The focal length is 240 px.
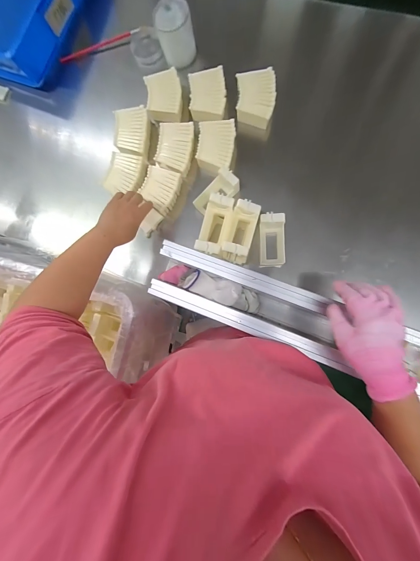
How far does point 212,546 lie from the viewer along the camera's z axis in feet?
0.477

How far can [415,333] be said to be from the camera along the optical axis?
1.271 feet

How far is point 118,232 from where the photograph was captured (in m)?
0.422

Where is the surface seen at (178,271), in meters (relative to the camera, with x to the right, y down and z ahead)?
(-0.064, -0.018, 0.480)

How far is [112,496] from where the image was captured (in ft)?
0.470

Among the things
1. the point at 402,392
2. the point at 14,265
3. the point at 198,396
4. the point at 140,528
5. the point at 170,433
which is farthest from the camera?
the point at 14,265

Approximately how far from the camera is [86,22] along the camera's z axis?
0.675m

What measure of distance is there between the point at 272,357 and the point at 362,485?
152 mm

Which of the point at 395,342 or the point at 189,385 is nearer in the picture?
the point at 189,385

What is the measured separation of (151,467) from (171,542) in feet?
0.129

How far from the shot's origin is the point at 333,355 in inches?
14.84

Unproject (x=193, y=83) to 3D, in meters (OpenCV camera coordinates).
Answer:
(-0.039, -0.462, 0.556)

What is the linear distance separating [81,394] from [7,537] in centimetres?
8.3

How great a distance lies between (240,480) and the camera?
17.6 cm

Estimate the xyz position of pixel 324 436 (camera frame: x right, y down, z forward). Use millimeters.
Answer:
(112, 152, 231)

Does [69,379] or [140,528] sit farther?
[69,379]

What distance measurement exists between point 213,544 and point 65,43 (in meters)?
1.031

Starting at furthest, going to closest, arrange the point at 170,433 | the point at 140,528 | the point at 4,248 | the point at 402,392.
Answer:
1. the point at 4,248
2. the point at 402,392
3. the point at 170,433
4. the point at 140,528

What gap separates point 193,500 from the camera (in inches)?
6.30

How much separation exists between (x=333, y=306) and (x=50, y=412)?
1.154 ft

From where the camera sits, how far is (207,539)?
14.7 centimetres

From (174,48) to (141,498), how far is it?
0.809 metres
